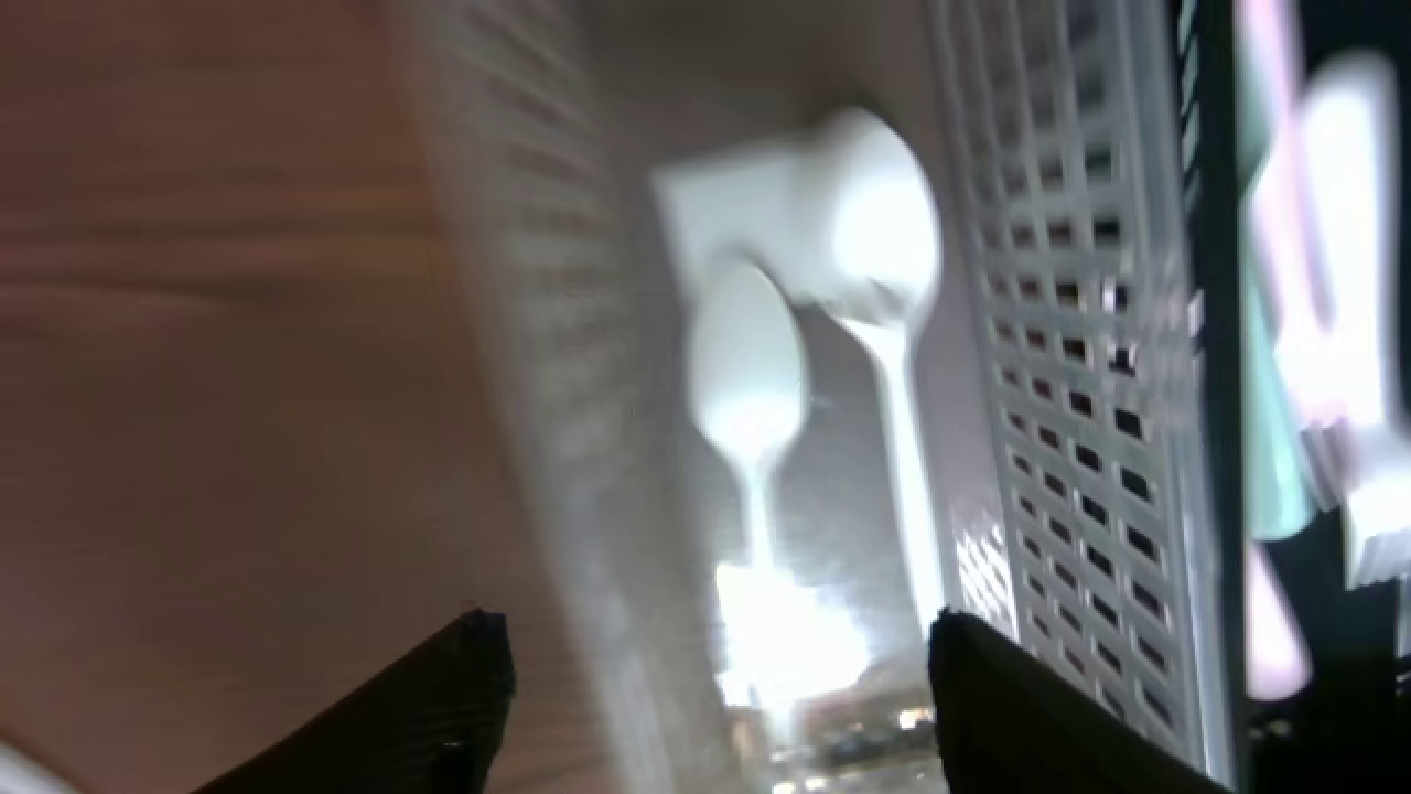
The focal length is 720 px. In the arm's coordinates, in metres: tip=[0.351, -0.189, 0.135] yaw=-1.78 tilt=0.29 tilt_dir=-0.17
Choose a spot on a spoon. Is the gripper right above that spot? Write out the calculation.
Spoon: pixel (746, 371)
Where the gripper would land: (713, 431)
Offset right in the picture ≈ 0.011 m
Offset up in the picture ≈ 0.021 m
Picture right, in the arm's axes = (cos(yaw), sin(yaw)) = (cos(-1.78), sin(-1.78)) = (-0.208, -0.978)
Picture up, in the arm's axes = (-sin(yaw), cos(yaw)) = (0.978, -0.208)
Move = offset right × picture right + offset up × picture up = 0.011 × (-0.208, -0.978) + 0.021 × (0.978, -0.208) = (0.018, -0.015) m
New position = tip + move = (0.351, -0.189) + (0.018, -0.015) = (0.369, -0.204) m
Distance to move = √(0.018² + (-0.015)²) = 0.023 m
Lined up (within 0.02 m)? 0.023 ≥ 0.02, so no
